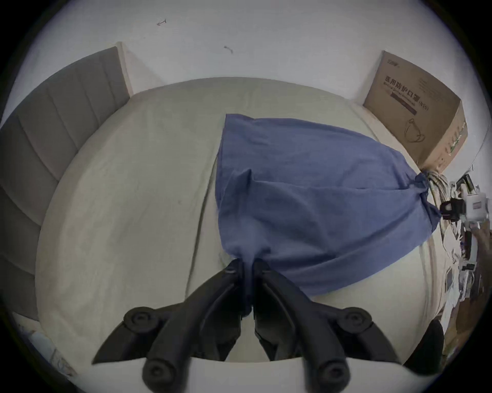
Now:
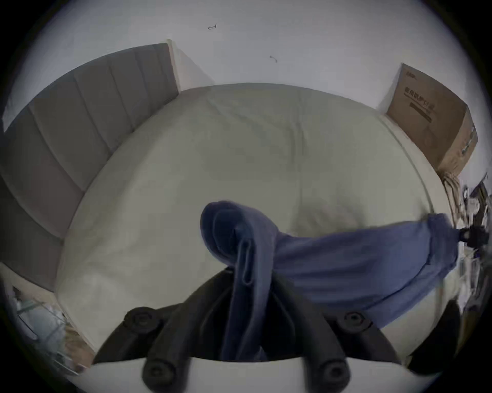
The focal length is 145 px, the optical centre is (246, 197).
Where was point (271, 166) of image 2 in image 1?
[171, 200]
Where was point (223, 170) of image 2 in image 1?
[124, 207]
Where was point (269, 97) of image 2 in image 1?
[214, 94]
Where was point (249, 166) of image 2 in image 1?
[148, 201]
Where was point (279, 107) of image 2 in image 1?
[219, 105]
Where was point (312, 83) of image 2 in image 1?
[273, 72]
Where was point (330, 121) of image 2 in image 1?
[282, 116]
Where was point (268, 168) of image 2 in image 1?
[167, 203]
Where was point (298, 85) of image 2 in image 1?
[257, 76]
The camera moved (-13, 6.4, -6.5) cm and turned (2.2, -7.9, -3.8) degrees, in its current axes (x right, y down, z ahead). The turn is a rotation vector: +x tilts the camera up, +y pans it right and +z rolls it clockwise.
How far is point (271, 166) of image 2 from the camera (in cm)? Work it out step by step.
Match in image 1: (171, 200)
Lens distortion: too large to triangulate
Estimated depth ≈ 27.4 cm
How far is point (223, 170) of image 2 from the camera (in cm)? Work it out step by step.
Match in image 1: (124, 207)
Lens distortion: too large to triangulate
Estimated depth ≈ 27.4 cm
